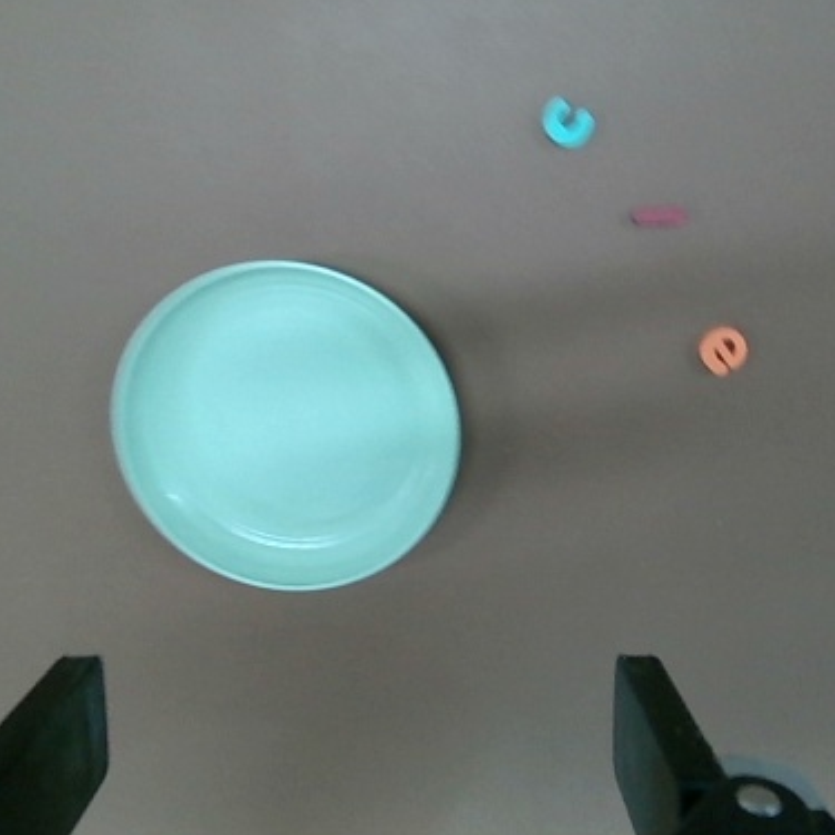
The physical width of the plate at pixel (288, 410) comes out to 198 mm.
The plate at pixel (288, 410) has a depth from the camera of 506 mm.
